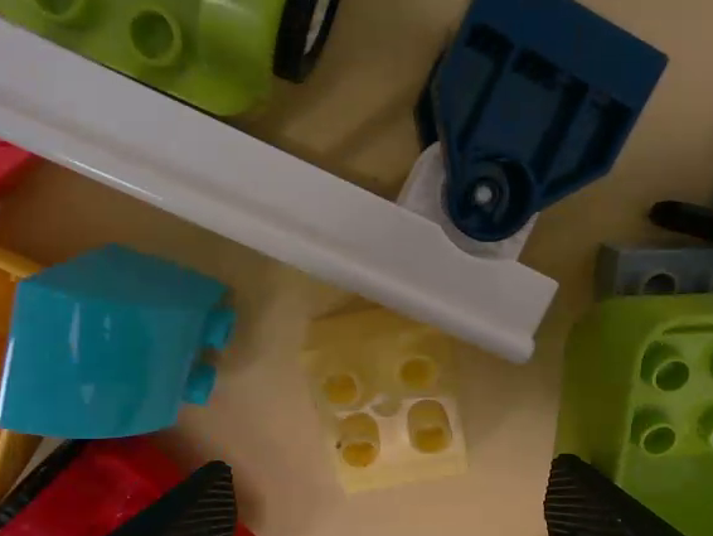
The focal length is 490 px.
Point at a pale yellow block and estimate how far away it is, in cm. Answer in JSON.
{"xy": [386, 396], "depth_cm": 11.7}
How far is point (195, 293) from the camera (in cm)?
11.4
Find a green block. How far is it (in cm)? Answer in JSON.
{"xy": [695, 415], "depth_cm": 8.9}
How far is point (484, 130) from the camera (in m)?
0.082
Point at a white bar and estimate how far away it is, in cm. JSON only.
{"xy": [265, 227], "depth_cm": 7.8}
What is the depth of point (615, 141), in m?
0.083
